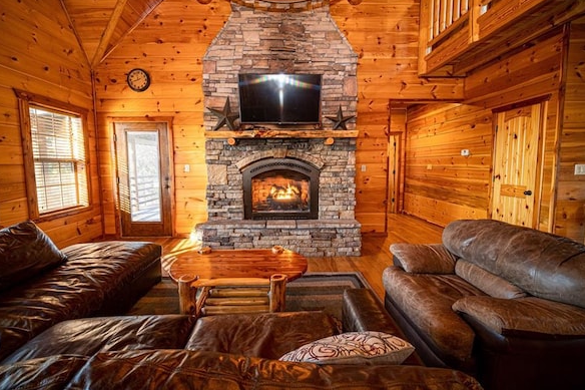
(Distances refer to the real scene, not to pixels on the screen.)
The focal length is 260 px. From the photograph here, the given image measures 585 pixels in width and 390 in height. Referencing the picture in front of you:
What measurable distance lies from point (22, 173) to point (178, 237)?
2.14m

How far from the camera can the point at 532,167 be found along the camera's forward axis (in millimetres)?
3504

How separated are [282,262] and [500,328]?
1.54 m

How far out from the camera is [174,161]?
14.0ft

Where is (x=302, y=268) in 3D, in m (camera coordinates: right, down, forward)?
(0.08, 0.63, 2.28)

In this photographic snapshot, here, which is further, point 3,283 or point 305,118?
point 305,118

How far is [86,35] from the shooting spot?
3699mm

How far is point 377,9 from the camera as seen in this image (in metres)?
4.02

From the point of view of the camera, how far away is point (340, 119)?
3.86 metres

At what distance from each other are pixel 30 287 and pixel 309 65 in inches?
156

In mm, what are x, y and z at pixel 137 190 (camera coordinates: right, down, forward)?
(-2635, -74, 4332)

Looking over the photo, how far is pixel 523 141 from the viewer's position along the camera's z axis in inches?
143

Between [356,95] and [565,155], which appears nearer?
[565,155]

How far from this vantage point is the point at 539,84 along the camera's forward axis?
3.28 meters

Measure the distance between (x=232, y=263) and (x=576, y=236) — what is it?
3862 mm

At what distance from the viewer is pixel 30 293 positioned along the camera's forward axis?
1.65 metres

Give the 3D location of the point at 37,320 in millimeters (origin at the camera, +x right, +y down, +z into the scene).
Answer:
(-1429, 699, 1431)

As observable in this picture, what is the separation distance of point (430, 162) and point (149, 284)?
5723 millimetres

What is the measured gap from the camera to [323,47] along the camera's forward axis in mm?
3941

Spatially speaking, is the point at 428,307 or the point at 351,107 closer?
the point at 428,307

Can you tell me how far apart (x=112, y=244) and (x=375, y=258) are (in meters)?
3.16

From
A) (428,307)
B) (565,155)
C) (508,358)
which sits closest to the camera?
(508,358)

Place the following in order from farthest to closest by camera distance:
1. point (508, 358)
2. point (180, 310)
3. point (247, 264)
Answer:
point (247, 264), point (180, 310), point (508, 358)
